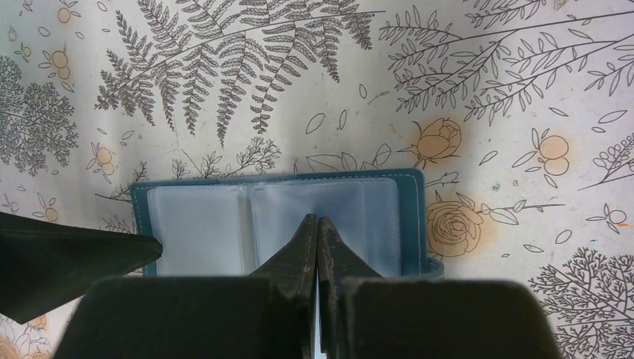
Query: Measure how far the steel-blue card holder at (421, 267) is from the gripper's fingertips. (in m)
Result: 0.052
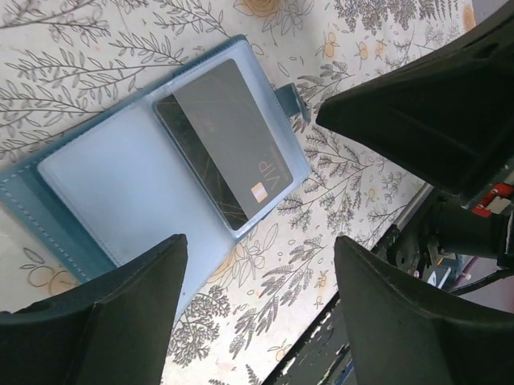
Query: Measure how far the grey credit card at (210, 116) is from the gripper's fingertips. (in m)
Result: 0.080
